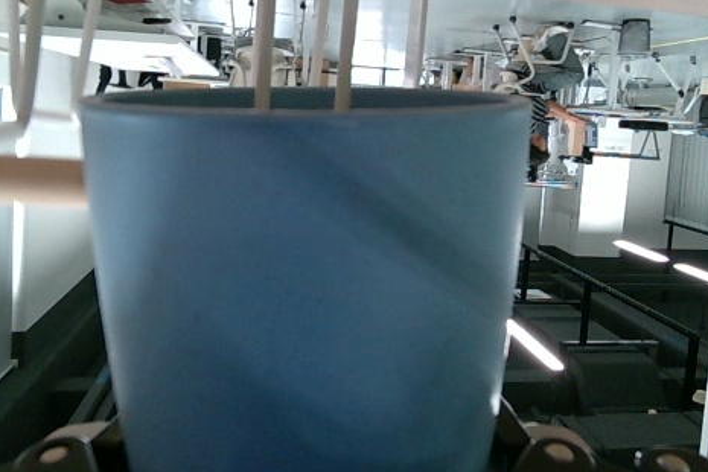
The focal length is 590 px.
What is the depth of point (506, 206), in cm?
9.5
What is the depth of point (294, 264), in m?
0.081
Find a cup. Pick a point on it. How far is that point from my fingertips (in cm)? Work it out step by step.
Where the fingertips would meet: pixel (328, 375), depth ~ 16.4 cm
Cup: pixel (308, 285), depth ~ 8.2 cm
Forward = object depth - fingertip depth = 8.2 - 16.4 = -8.2 cm
Right of the fingertips ~ 0.2 cm
Down from the fingertips ~ -4.4 cm
Straight-line distance = sqrt(forward**2 + right**2 + down**2) = sqrt((-8.2)**2 + 0.2**2 + (-4.4)**2) = 9.3 cm
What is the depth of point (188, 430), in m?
0.089
